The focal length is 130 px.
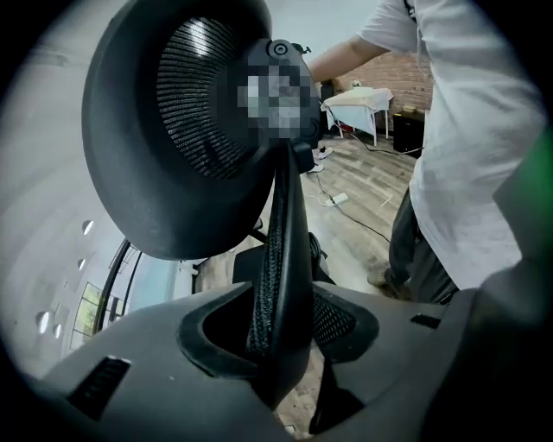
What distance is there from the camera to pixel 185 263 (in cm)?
168.1

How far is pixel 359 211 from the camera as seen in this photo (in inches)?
48.04

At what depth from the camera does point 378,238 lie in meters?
0.983

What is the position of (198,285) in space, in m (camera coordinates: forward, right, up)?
(1.587, -1.112, -0.945)

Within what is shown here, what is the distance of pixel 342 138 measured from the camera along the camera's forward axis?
7.393ft

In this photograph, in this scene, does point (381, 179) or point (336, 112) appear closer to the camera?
point (381, 179)

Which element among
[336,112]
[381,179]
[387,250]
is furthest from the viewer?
[336,112]

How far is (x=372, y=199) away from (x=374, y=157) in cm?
88.9

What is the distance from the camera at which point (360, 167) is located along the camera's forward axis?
1.581 metres

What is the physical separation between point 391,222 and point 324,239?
26.82 inches

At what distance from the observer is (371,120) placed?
4.633ft

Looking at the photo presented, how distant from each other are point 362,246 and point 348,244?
12.4 cm

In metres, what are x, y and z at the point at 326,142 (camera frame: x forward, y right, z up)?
(2.428, 1.056, 1.641)

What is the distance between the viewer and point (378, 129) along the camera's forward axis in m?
1.958

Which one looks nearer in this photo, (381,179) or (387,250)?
(387,250)

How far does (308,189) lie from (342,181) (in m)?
0.467

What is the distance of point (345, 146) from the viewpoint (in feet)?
6.742

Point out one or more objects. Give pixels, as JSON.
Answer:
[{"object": "white-covered table", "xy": [359, 99]}, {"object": "round headrest", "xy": [174, 130]}]
